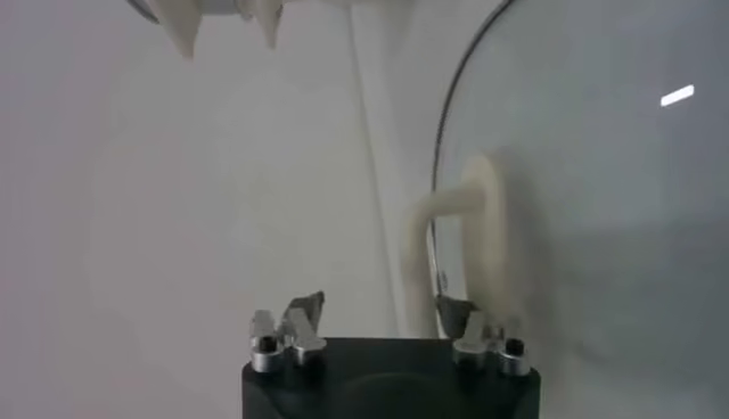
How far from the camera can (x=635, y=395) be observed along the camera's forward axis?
15.0 centimetres

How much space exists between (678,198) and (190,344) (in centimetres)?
57.9

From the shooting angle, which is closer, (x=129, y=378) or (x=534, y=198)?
(x=534, y=198)

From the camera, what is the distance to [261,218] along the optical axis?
22.63 inches

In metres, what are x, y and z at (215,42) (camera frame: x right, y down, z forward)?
(-0.246, -0.275, 0.608)

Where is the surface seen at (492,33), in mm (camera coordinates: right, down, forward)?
(71, -100, 210)

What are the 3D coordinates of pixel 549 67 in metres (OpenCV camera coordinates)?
(0.084, -0.065, 0.170)

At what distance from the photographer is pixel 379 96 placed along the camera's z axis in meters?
0.477

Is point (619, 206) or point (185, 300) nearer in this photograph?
point (619, 206)

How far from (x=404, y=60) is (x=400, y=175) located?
0.131m

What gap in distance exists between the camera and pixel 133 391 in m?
0.518

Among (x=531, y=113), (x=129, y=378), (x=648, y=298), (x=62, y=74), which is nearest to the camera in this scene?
(x=648, y=298)

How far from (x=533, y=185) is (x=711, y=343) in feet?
0.312

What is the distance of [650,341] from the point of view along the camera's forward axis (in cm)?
13.9

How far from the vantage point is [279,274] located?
0.565 metres

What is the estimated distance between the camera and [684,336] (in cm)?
12.7

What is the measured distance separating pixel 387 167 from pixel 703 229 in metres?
0.388

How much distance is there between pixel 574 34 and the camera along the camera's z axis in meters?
0.154

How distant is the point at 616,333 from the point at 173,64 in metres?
0.668

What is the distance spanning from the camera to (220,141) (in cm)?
58.5

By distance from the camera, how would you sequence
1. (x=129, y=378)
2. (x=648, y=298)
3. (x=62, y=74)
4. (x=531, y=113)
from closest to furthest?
(x=648, y=298) < (x=531, y=113) < (x=129, y=378) < (x=62, y=74)

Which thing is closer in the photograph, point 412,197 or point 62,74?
point 412,197

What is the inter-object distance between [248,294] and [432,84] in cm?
40.9
